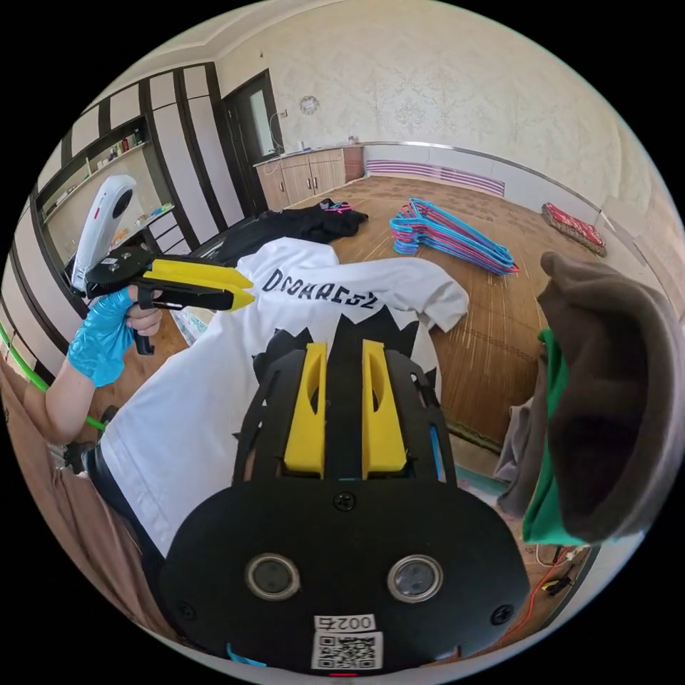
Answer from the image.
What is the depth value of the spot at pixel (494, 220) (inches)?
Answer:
29.9 inches.
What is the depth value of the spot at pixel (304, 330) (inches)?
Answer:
14.2 inches.
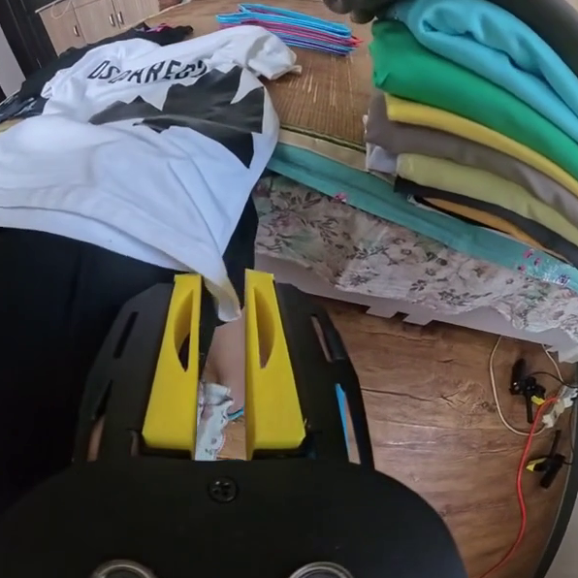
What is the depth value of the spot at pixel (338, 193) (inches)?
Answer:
14.5 inches.
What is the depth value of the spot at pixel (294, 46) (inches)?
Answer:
22.5 inches.
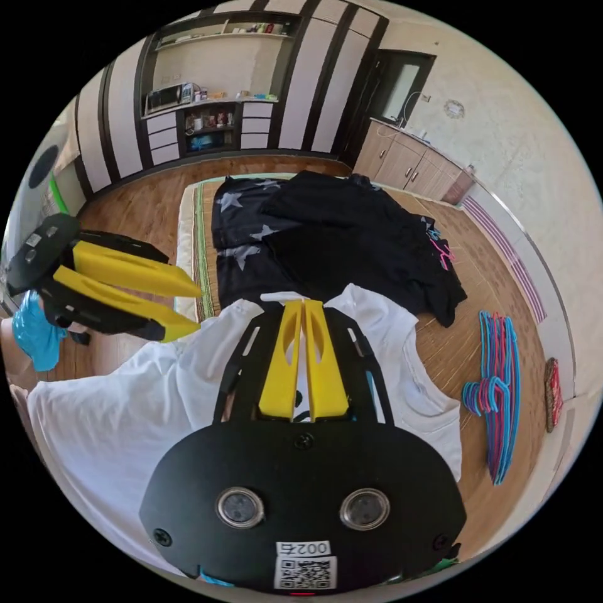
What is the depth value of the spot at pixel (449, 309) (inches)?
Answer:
13.1 inches.
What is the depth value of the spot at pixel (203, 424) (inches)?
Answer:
6.3 inches.
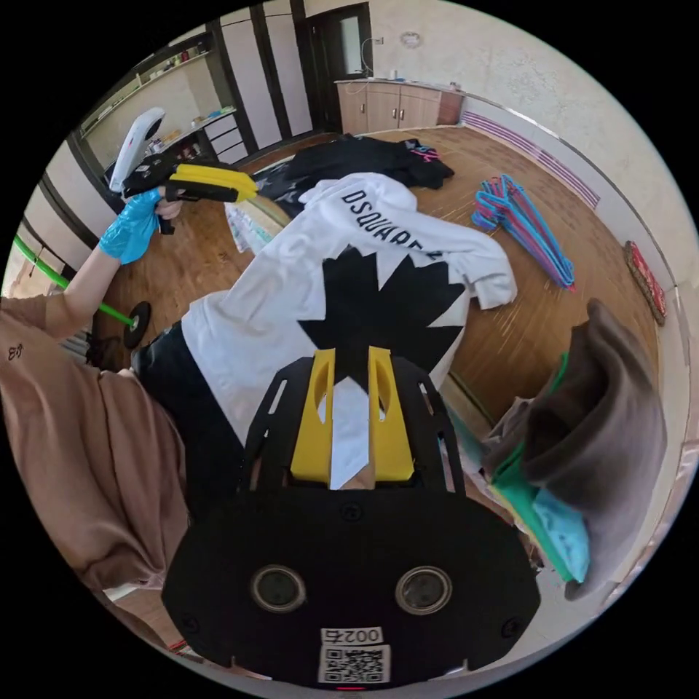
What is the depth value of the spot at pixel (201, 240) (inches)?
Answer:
52.5 inches.
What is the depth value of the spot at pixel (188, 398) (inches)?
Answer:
9.7 inches.
